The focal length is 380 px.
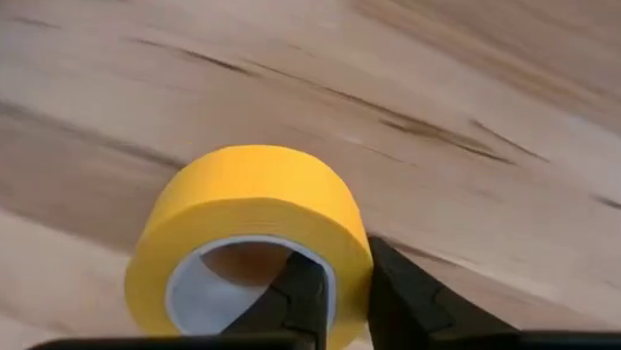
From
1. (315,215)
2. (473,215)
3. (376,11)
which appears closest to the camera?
(315,215)

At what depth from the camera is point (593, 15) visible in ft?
0.310

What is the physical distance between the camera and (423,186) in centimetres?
11.7

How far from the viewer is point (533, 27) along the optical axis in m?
0.097

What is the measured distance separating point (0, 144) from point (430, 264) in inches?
5.91

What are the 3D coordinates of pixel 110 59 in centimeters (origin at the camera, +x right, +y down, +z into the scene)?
(-5.8, -3.4, 11.1)

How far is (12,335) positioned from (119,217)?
9.1 cm

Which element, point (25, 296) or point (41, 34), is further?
point (25, 296)

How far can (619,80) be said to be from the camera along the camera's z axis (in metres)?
0.100

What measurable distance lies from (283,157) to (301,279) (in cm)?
3.0

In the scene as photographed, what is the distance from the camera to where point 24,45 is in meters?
0.112

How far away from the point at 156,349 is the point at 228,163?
57 mm

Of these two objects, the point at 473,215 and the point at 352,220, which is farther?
the point at 473,215

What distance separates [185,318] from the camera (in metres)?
0.092

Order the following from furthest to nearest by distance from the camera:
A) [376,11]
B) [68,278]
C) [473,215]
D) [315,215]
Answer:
[68,278], [473,215], [376,11], [315,215]

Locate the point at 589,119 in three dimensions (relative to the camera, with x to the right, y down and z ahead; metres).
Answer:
(0.077, -0.015, 0.104)

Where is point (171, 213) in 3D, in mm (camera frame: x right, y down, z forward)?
(-29, 8, 78)

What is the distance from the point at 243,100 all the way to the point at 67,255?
0.309 ft

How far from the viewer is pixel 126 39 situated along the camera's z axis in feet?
0.356

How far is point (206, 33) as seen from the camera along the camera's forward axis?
0.347ft

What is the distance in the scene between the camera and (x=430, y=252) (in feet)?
0.415

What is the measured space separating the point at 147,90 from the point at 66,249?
7.4cm

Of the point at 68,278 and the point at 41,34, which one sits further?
the point at 68,278
